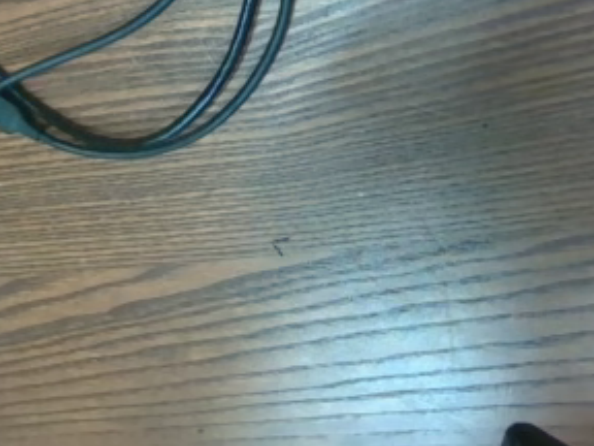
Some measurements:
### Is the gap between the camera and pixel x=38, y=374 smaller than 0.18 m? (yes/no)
No.

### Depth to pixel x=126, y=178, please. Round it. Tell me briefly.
Looks like 0.27 m.

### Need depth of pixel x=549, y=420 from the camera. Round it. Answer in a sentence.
That's 0.27 m.

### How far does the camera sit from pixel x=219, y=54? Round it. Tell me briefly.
Close to 0.24 m.

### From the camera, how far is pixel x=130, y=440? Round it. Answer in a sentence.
It's 0.33 m away.

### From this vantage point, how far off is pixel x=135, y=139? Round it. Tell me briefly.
Close to 0.26 m.

